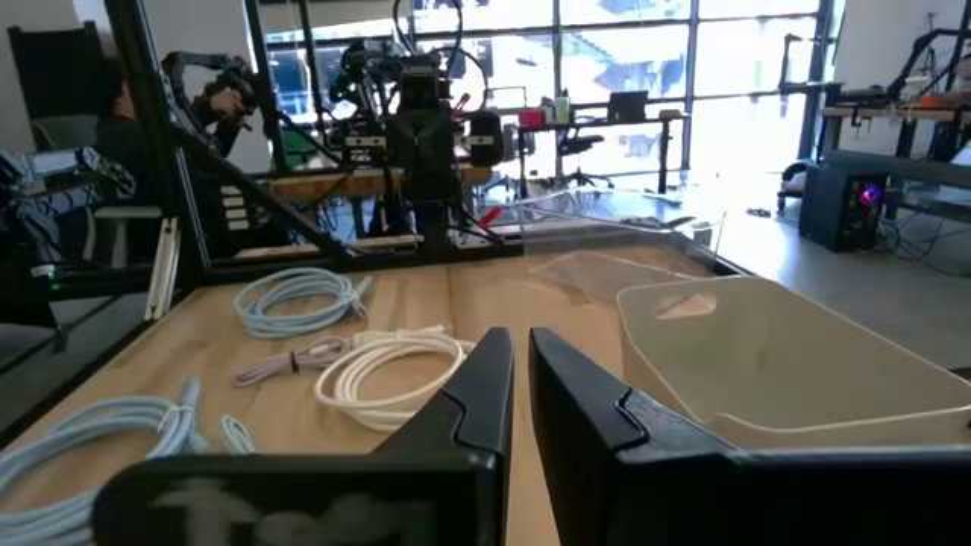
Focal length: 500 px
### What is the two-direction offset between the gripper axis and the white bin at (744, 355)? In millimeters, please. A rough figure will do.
To line the gripper up with the white bin, it should move 216mm right and 163mm down.

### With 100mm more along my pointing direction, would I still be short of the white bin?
Yes

